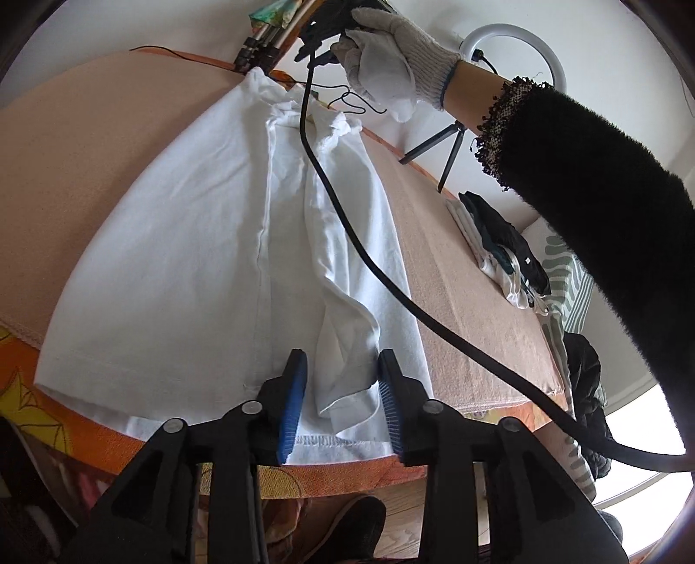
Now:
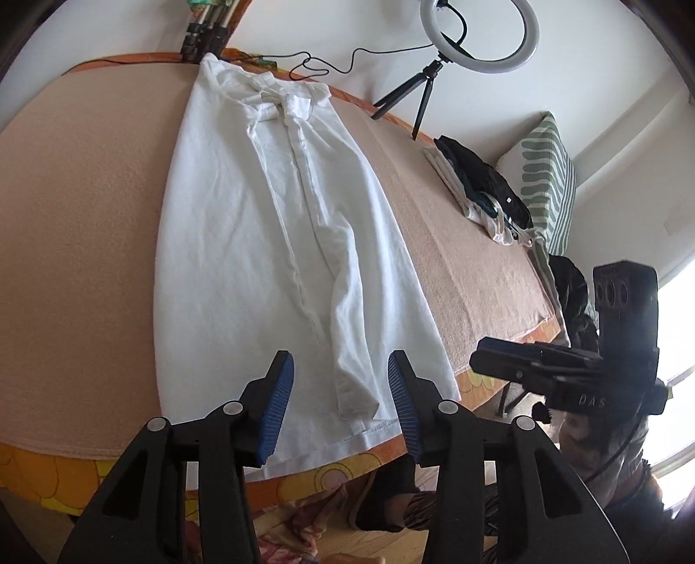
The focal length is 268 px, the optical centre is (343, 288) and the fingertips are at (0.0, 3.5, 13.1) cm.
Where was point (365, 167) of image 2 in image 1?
[374, 183]
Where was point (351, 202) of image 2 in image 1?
[352, 205]
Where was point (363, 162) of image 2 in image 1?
[375, 179]
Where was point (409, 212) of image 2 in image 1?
[416, 240]
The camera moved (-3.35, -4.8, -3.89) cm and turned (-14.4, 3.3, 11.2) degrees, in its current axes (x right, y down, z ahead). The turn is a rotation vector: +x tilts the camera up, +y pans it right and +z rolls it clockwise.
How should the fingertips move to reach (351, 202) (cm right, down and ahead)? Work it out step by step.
In image 1: (352, 205)
Lens distortion: small
With the camera's turn undone = (352, 205) rotated by (14.4, -3.3, -11.2) degrees = (311, 125)
Parallax in y = 125 - 202 = -77 px
Pixels from centre = 125 - 288 = -163 px
Depth = (focal length * move down - pixels from centre * move ahead) / parallax = (268 * (-4.8) - (-163) * (-3.89)) / (-77) = (-1286.4 - 634.07) / (-77) = -1920.47 / (-77) = 24.9 cm
Right of the camera ~ 0.8 cm
Down from the camera ~ -8.3 cm
From the fingertips = (right, down, depth) - fingertips = (0.8, -8.3, 24.9) - (0.0, 3.5, 13.1) = (0.8, -11.8, 11.8) cm
If I closed now, would that point be between the fingertips? no
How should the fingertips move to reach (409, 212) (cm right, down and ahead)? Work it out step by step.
In image 1: (416, 240)
Lens distortion: small
With the camera's turn undone = (416, 240) rotated by (14.4, -3.3, -11.2) degrees = (387, 154)
Parallax in y = 154 - 212 = -58 px
Pixels from centre = 154 - 288 = -134 px
Depth = (focal length * move down - pixels from centre * move ahead) / parallax = (268 * (-4.8) - (-134) * (-3.89)) / (-58) = (-1286.4 - 521.26) / (-58) = -1807.66 / (-58) = 31.2 cm
Right of the camera ~ 8.1 cm
Down from the camera ~ -9.3 cm
From the fingertips = (right, down, depth) - fingertips = (8.1, -9.3, 31.2) - (0.0, 3.5, 13.1) = (8.1, -12.8, 18.1) cm
If I closed now, would that point be between the fingertips? no
